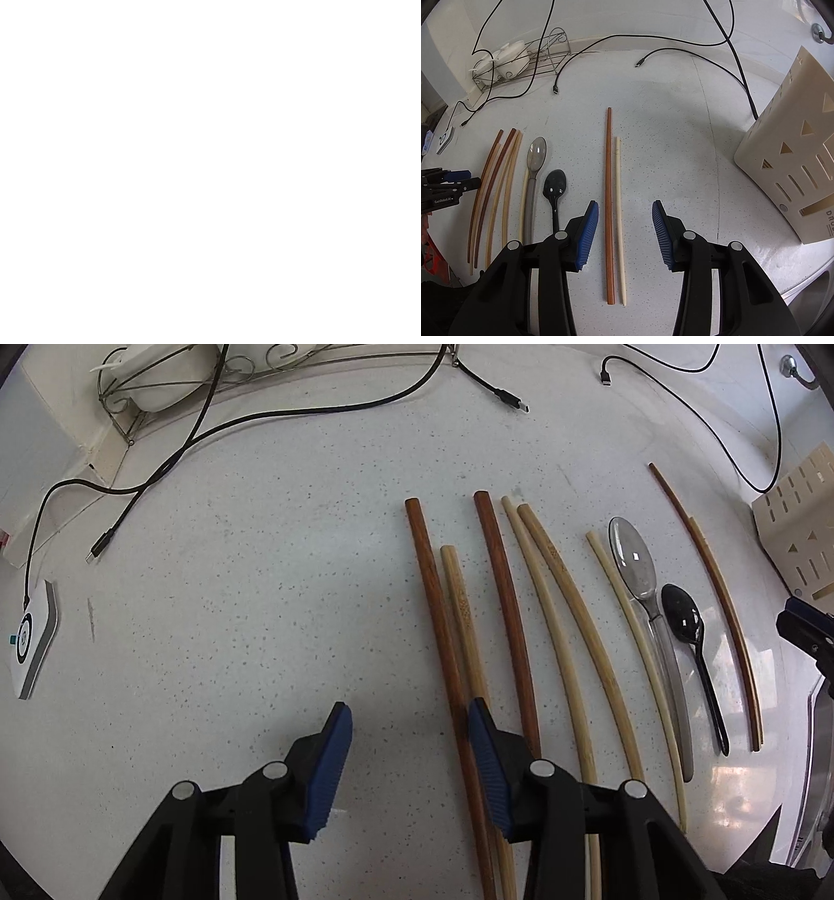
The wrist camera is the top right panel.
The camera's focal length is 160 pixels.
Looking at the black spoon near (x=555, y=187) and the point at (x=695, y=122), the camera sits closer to the black spoon near (x=555, y=187).
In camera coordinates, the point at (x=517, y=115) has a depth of 25.0 centimeters.
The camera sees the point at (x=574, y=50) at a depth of 31.6 centimeters.
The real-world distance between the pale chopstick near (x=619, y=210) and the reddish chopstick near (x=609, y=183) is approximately 3.3 centimeters.
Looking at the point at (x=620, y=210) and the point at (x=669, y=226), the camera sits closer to the point at (x=669, y=226).
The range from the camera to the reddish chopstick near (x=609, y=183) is 18.4 centimeters.
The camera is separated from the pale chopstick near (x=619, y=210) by 17.1 centimeters.
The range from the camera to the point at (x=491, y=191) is 18.9 centimeters.
